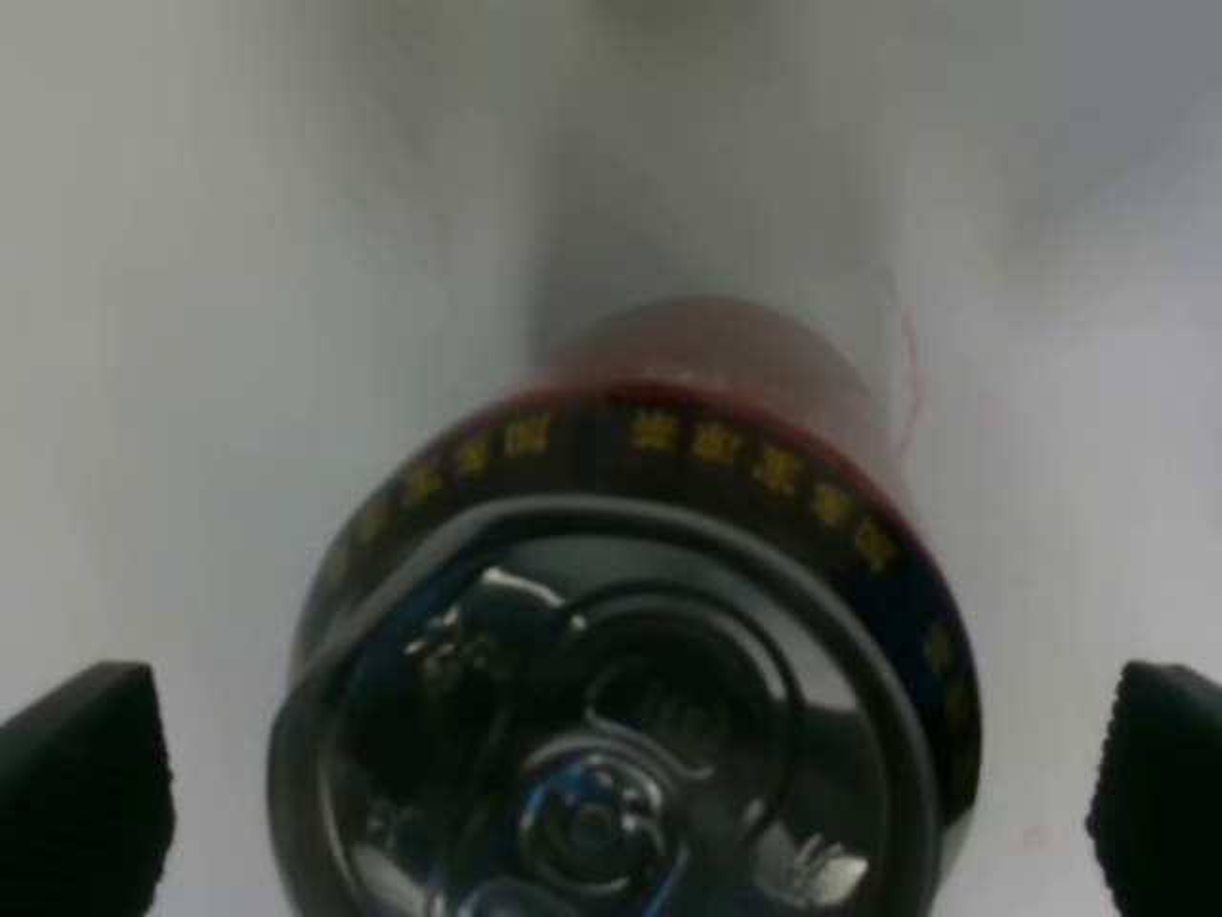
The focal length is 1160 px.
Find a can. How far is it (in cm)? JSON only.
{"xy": [631, 633], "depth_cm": 9.1}
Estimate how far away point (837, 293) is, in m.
0.193
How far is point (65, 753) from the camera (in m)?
0.098
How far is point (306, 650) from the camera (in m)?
0.101
